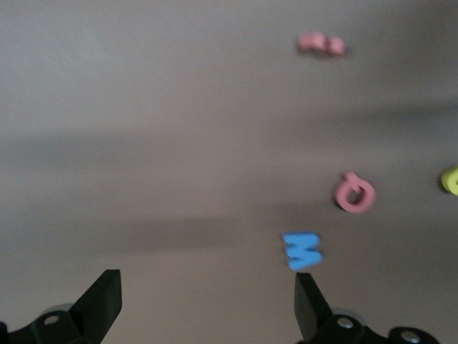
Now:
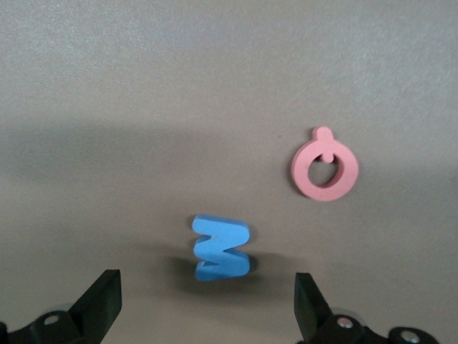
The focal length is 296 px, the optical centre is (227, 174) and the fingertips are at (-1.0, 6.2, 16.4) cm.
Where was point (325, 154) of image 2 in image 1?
[355, 187]
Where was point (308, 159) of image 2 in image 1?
[345, 191]
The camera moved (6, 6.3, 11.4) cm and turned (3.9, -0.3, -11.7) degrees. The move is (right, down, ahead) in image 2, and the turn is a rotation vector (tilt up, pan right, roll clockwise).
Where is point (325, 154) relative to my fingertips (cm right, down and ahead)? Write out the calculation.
In image 1: (355, 187)
Lens distortion: small
With the camera's turn undone = (355, 187) rotated by (-3.9, 0.3, 11.7) degrees = (350, 233)
Shift in y = 233 - 154 = 79 px
Pixels from centre = 233 - 174 = 59 px
Depth = (focal length · move down - pixels from centre · move ahead) / shift = (296 · 6.3 - 59 · 11.4) / 79 = (1864.8 - 672.6) / 79 = 1192.2 / 79 = 15.1 cm
Right of the camera = (x - centre x) · depth / focal length = (325 - 227) · 15.1 / 296 = 5.0 cm
Down from the camera = (y - centre y) · depth / focal length = (154 - 174) · 15.1 / 296 = -1.0 cm
From the fingertips = (right, down, depth) - fingertips = (5.0, -1.0, 15.1) - (-1.0, 6.2, 16.4) = (6.0, -7.2, -1.3) cm
Would closing now pinch that exact spot? no
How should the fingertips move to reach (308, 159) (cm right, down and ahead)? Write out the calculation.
In image 1: (345, 191)
Lens distortion: small
With the camera's turn undone = (345, 191) rotated by (-3.9, 0.3, 11.7) degrees = (340, 235)
Shift in y = 235 - 159 = 76 px
Pixels from centre = 235 - 174 = 61 px
Depth = (focal length · move down - pixels from centre · move ahead) / shift = (296 · 6.3 - 61 · 11.4) / 76 = (1864.8 - 695.4) / 76 = 1169.4 / 76 = 15.4 cm
Right of the camera = (x - centre x) · depth / focal length = (308 - 227) · 15.4 / 296 = 4.2 cm
Down from the camera = (y - centre y) · depth / focal length = (159 - 174) · 15.4 / 296 = -0.8 cm
From the fingertips = (right, down, depth) - fingertips = (4.2, -0.8, 15.4) - (-1.0, 6.2, 16.4) = (5.2, -7.0, -1.0) cm
Would closing now pinch that exact spot? no
